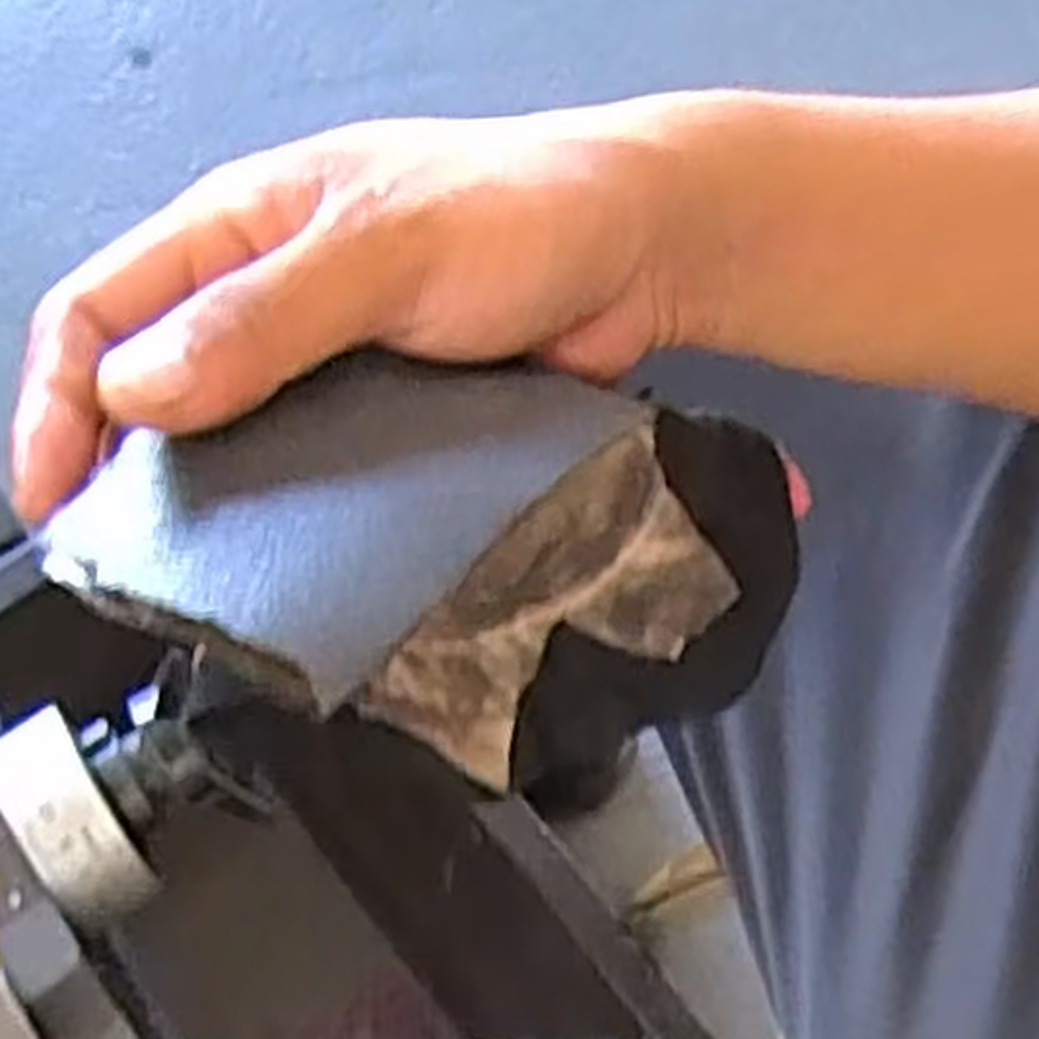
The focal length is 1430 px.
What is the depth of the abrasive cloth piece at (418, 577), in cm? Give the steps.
Opposite edges: (122, 439), (742, 696)
Physical size: about 14.3 cm
Apparent size = sqrt((742 - 122)^2 + (696 - 439)^2) = 671 px
Depth = focal length * physical size / apparent size = 1430 * 14.3 / 671 = 30.5 cm
